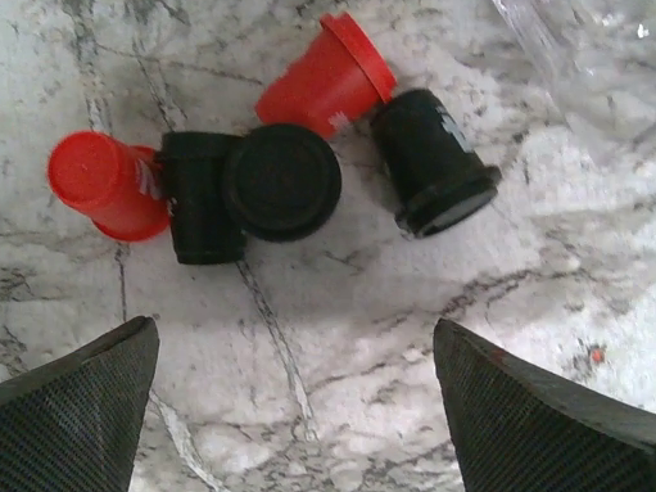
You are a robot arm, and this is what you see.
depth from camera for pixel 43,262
192 millimeters
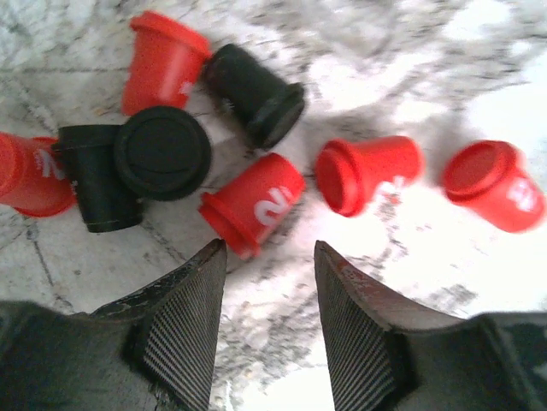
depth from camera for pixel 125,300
83 millimeters
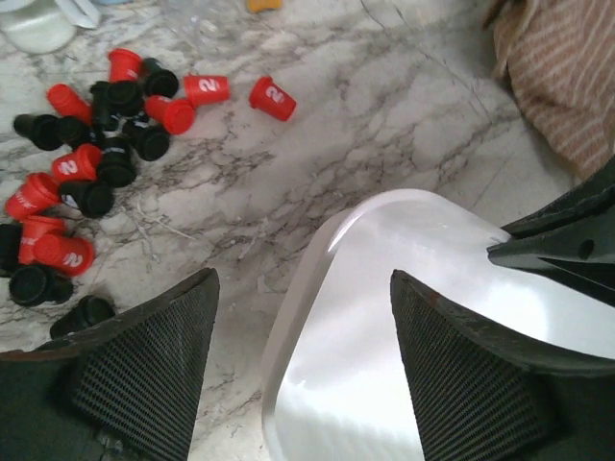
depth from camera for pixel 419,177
372 millimeters
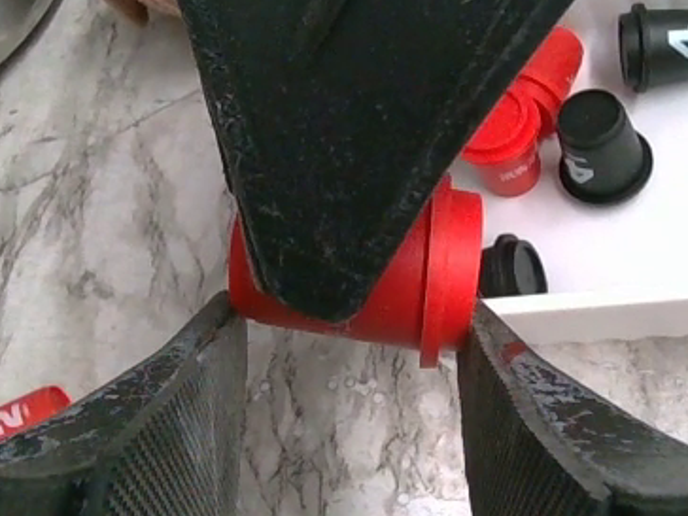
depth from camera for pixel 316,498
294 millimeters
